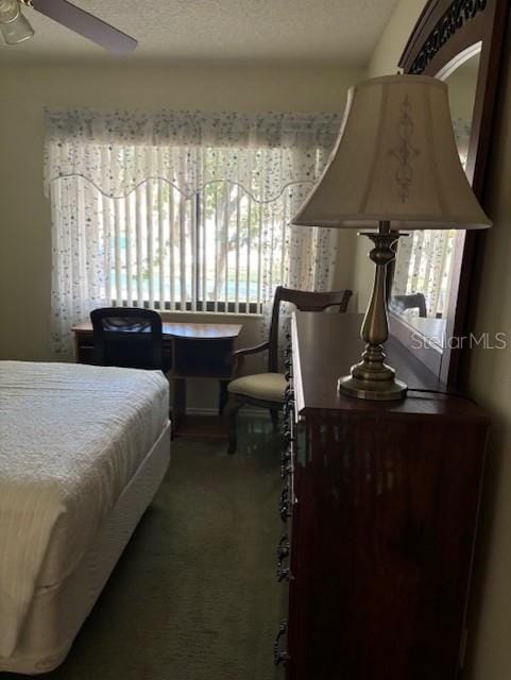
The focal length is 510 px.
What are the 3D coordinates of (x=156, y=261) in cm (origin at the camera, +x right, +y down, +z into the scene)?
(-74, -58, 380)

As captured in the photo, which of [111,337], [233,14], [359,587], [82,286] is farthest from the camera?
[82,286]

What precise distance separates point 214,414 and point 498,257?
3.11m

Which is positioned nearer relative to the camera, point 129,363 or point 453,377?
point 453,377

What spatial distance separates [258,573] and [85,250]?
2.64m

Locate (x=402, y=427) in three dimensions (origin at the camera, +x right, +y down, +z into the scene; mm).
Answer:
(297, 178, 1037)

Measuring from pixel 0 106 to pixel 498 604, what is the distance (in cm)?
418

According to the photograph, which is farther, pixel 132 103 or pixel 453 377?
pixel 132 103

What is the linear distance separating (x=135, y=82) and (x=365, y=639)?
3667 mm

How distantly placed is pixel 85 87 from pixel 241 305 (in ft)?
6.25

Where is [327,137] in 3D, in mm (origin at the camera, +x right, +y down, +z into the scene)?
(493, -1381, 3488)

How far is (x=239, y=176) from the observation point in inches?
143

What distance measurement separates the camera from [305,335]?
72.9 inches

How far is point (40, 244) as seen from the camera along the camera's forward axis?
3867mm

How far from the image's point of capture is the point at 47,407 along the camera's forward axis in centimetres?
202

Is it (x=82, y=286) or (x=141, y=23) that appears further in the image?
(x=82, y=286)

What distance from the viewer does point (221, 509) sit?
2.64 metres

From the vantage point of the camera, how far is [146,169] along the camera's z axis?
3.64 metres

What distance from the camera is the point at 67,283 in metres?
3.81

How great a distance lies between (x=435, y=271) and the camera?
1414 millimetres

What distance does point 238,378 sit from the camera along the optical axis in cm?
343

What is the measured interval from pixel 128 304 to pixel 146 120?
4.31 feet

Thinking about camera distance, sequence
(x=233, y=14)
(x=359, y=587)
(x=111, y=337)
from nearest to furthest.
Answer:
(x=359, y=587) → (x=233, y=14) → (x=111, y=337)
